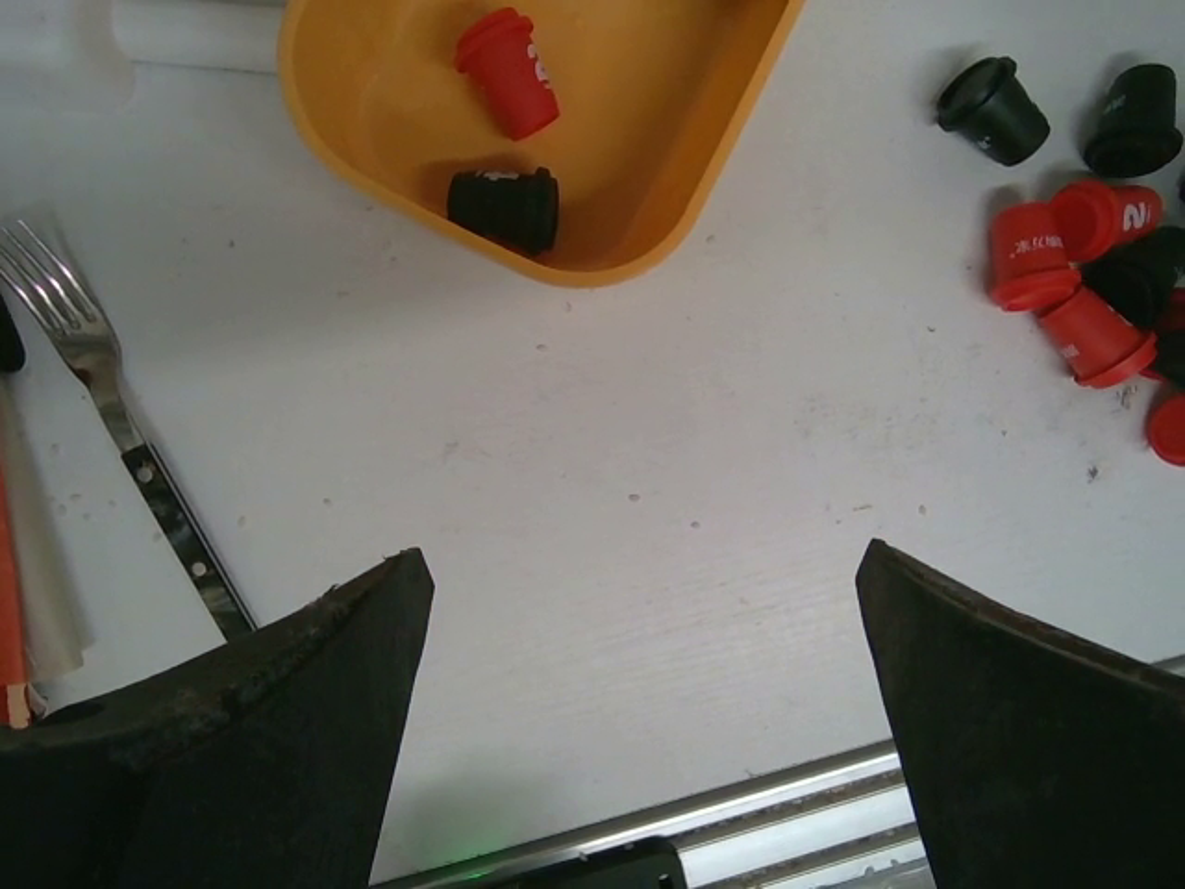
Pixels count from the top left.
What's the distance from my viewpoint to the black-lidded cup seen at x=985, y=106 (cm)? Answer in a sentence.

Seen from the camera, the black-lidded cup seen at x=985, y=106 lies at a depth of 31.7 cm.

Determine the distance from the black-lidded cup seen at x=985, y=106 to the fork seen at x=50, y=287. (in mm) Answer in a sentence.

Going straight from the black-lidded cup seen at x=985, y=106 to the fork seen at x=50, y=287 covers 414 mm.

